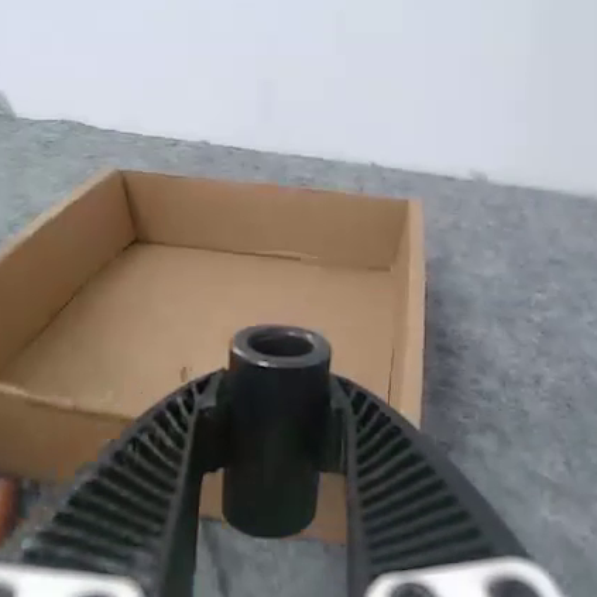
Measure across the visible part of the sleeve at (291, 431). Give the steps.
Physical span ≈ 1.9 cm
Endpoints: (225, 431), (328, 431)
Apparent span = 328 - 225 = 103 px
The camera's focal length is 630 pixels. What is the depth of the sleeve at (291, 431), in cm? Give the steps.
Depth = focal length × physical span / apparent span = 630 × 1.9 / 103 = 11.6 cm
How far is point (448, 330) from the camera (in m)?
0.276
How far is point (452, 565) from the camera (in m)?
0.078
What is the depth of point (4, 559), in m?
0.074
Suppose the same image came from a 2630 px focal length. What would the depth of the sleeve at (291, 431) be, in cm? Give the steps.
Depth = focal length × physical span / apparent span = 2630 × 1.9 / 103 = 48.5 cm
